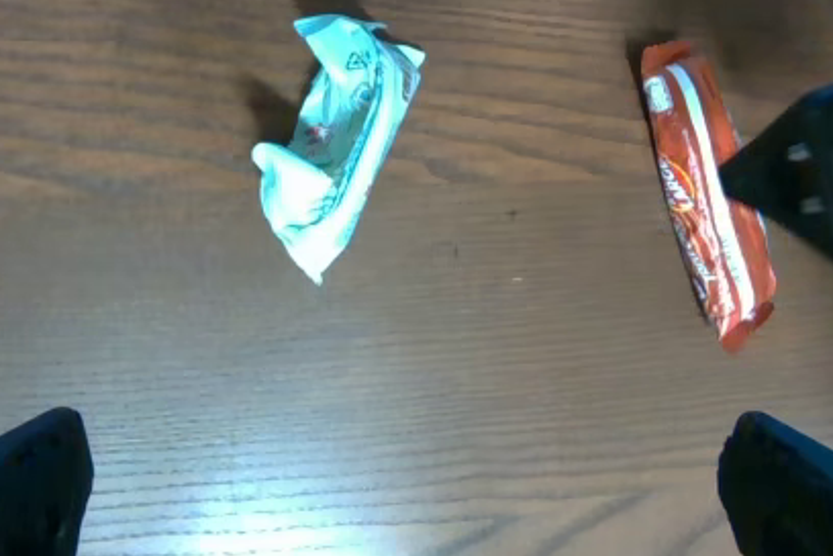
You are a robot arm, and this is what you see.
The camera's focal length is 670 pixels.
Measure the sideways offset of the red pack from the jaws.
Right: 177 mm.
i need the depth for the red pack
372 mm.
